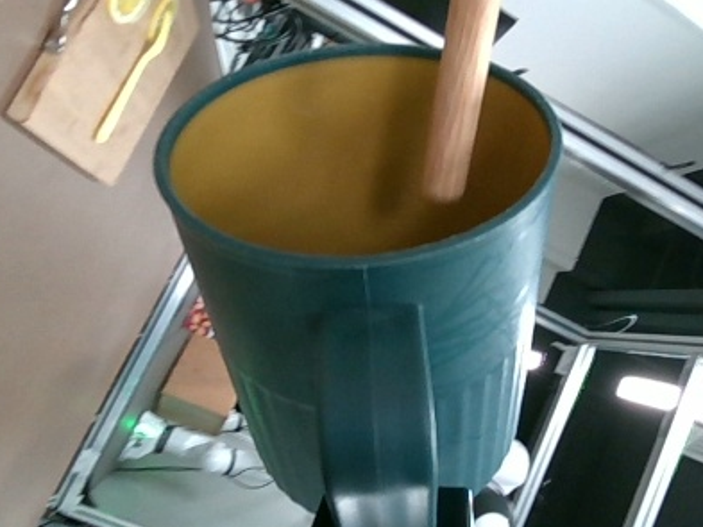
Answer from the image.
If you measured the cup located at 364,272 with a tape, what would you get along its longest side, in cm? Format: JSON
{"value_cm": 10.7}
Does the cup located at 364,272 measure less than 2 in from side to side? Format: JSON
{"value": false}
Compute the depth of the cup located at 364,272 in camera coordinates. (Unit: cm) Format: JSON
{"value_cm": 10.9}
